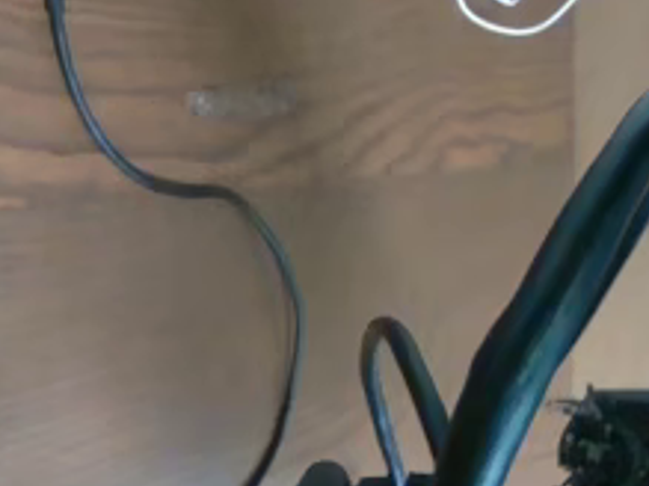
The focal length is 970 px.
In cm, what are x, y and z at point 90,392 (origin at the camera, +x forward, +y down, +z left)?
(44.9, 6.7, 10.5)

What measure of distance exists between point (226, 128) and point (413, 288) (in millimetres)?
228

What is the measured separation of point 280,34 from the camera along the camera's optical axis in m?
0.54

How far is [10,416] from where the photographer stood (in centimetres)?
41.4

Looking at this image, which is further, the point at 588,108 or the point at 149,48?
the point at 588,108

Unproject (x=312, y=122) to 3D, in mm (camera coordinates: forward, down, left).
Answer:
(575, -72, 6)

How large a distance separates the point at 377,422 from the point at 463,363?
13.5 centimetres

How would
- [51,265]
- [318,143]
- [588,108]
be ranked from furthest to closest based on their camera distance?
[588,108], [318,143], [51,265]

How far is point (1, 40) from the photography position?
1.299 feet

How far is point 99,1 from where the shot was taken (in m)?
0.43

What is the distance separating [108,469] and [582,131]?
613 millimetres

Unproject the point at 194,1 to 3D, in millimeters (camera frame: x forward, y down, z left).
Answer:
(485, -122, 65)

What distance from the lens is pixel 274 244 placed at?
1.805 feet

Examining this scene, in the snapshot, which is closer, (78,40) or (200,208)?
(78,40)

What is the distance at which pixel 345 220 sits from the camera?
0.61 metres

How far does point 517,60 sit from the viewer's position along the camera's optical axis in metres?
0.81

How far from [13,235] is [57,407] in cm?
8.0

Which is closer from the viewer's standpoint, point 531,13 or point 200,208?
point 200,208

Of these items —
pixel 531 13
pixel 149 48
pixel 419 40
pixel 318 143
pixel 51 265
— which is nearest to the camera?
pixel 51 265

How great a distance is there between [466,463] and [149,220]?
396 mm

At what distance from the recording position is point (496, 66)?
779 mm

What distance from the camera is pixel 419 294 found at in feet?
2.28

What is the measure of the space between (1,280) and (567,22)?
25.88 inches
